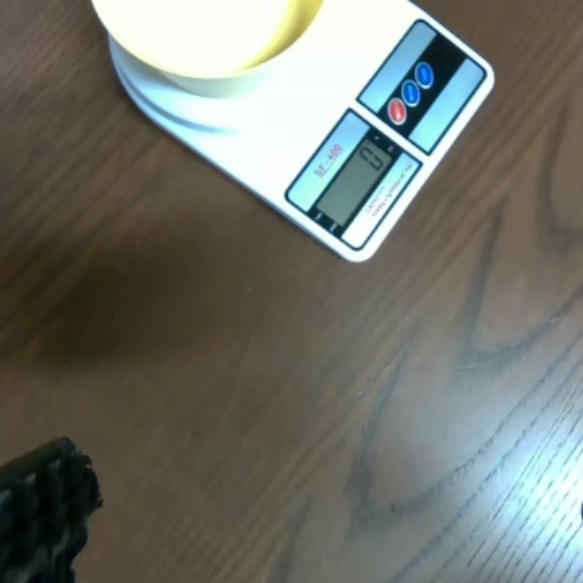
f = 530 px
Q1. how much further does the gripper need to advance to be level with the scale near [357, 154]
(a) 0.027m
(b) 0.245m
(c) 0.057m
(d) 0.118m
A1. b

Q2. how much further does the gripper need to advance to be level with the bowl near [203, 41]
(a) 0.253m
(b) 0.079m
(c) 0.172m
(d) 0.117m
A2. a

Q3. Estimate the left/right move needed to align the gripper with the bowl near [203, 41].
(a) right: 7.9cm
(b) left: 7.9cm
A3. b

